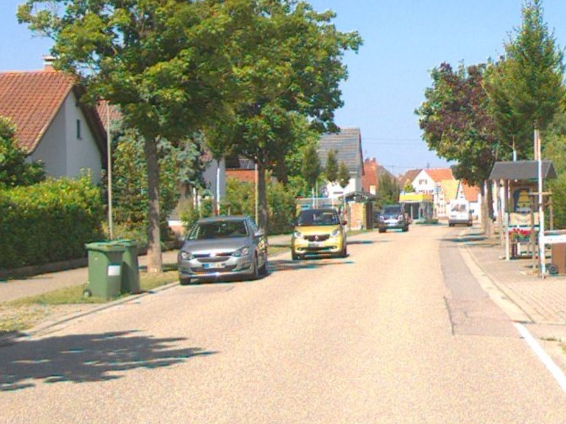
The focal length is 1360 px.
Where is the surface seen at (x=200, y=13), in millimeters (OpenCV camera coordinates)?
(-1925, -4480, 32599)

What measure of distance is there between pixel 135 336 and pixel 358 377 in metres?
5.91

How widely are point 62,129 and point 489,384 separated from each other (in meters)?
44.8

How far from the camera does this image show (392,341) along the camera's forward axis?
15.9 metres

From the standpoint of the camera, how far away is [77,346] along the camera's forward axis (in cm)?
1695

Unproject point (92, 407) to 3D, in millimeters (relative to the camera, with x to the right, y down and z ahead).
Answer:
(-1508, 1491, 11124)

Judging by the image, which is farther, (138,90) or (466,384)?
(138,90)

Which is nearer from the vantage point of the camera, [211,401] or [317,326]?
[211,401]

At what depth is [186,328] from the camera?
18749 mm

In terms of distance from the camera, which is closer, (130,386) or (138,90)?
(130,386)

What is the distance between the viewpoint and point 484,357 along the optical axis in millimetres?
14114

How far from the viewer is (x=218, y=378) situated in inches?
498

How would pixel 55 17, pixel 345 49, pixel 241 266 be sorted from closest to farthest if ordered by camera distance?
pixel 241 266, pixel 55 17, pixel 345 49

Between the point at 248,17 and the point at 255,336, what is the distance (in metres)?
16.8

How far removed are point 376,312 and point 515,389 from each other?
28.3ft

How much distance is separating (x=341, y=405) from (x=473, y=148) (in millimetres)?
48439

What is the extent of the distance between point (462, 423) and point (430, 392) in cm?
164

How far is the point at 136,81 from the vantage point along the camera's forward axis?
3531cm

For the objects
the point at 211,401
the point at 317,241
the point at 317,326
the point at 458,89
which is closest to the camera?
the point at 211,401

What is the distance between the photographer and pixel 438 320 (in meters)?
19.0

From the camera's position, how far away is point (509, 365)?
1340cm

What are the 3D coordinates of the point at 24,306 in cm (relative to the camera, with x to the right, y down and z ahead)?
(-464, 163, 2535)

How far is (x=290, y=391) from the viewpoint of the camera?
37.9 ft
